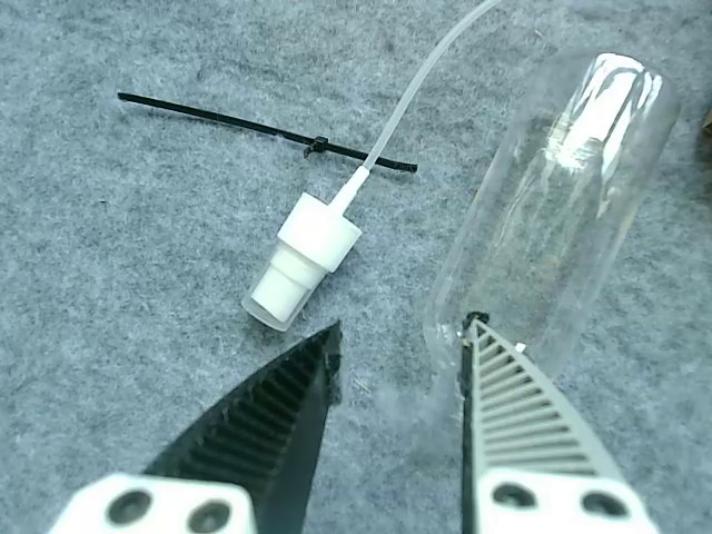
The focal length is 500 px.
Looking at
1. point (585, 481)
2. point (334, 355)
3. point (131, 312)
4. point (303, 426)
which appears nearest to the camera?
point (585, 481)

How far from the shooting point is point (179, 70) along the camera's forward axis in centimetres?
18.8

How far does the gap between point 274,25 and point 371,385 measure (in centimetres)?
13.5

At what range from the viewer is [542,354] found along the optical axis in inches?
6.35

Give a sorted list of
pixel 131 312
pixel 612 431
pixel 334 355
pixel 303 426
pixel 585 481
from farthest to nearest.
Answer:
pixel 131 312
pixel 612 431
pixel 334 355
pixel 303 426
pixel 585 481

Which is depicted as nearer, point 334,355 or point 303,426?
point 303,426

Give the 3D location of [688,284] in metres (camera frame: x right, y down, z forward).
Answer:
(0.106, 0.006, 0.160)

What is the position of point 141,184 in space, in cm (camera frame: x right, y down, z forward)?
(-7.8, -3.0, 18.3)

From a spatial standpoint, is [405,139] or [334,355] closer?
[334,355]

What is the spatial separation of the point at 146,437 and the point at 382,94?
144 millimetres

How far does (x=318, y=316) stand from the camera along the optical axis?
17.0 cm

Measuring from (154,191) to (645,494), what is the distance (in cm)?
19.0

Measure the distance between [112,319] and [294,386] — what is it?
9.8 centimetres

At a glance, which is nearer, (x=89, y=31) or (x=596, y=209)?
(x=596, y=209)

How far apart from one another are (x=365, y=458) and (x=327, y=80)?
0.430ft

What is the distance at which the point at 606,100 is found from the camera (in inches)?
6.70

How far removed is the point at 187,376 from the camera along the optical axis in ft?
0.563

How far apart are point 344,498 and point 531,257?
0.099 meters

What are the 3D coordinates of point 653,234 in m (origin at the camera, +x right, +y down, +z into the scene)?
(0.096, -0.011, 0.163)

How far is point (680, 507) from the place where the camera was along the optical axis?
15.1 centimetres

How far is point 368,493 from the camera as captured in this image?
160 millimetres

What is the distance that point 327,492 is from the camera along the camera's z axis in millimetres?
162

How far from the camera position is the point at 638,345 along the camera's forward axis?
0.159 meters
